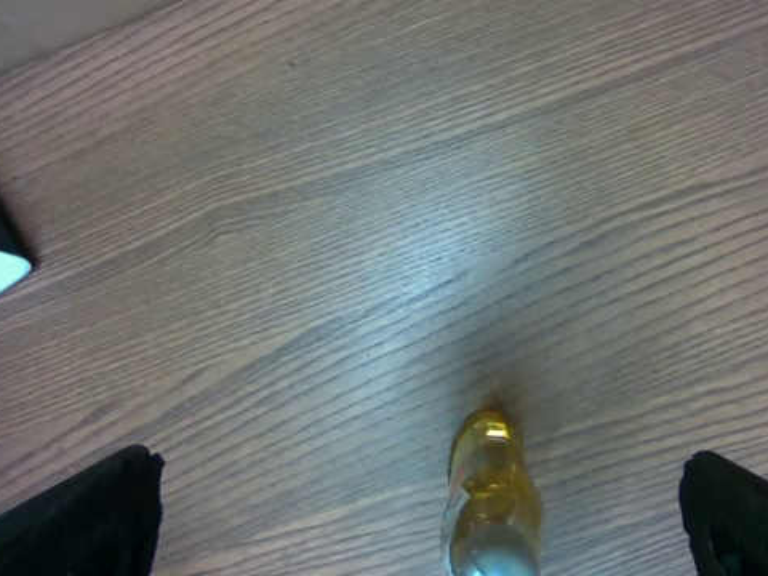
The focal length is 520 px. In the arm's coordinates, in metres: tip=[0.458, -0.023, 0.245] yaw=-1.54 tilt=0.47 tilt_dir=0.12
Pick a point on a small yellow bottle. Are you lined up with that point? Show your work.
Small yellow bottle: pixel (493, 511)
Spot straight below the gripper: (452, 354)
Gap right in the image ≈ 0.019 m
Gap up in the image ≈ -0.048 m
Image right, in the arm's axes = (cos(yaw), sin(yaw)) = (cos(-1.54), sin(-1.54)) = (0.031, -1.000)
Image up, in the arm's axes = (-sin(yaw), cos(yaw)) = (1.000, 0.031)
Move = gap right * image right + gap up * image up = 0.019 * (0.031, -1.000) + (-0.048) * (1.000, 0.031) = (-0.047, -0.020) m
Target = tip + move = (0.458, -0.023) + (-0.047, -0.020) = (0.411, -0.043) m
Length of the move = sqrt((-0.047)^2 + (-0.020)^2) = 0.051 m
Lined up (within 0.02 m)? 0.051 >= 0.02, so no
